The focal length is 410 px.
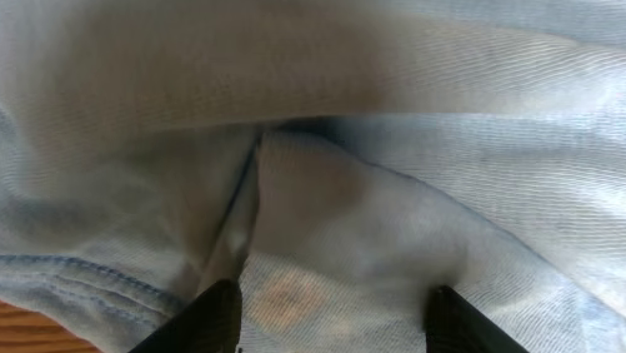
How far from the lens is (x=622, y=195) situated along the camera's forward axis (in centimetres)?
8.8

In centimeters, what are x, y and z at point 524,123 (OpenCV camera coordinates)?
(4.7, -1.2, 8.7)

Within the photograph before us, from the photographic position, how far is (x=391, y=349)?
105 mm

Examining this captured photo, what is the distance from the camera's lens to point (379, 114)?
0.297ft

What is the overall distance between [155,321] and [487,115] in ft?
0.323

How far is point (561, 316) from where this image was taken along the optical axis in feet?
0.332

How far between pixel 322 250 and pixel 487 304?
43mm

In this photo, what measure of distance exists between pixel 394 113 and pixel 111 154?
0.064 m

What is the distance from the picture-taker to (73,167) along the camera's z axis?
0.313 ft

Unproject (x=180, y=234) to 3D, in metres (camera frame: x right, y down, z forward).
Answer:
(-0.032, 0.014, 0.102)

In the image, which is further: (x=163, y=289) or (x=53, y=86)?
(x=163, y=289)

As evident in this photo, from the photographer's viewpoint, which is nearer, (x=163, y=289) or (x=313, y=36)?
(x=313, y=36)

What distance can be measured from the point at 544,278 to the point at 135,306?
0.105 metres

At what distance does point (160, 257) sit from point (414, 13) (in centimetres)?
8.3

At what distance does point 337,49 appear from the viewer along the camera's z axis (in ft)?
0.268

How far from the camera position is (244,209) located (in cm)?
9.6

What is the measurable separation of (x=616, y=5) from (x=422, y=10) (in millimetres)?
43

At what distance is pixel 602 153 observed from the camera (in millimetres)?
87

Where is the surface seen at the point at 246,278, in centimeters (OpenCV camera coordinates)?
(-1.6, 2.4, 9.9)

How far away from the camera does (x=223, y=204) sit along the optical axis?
0.098 meters
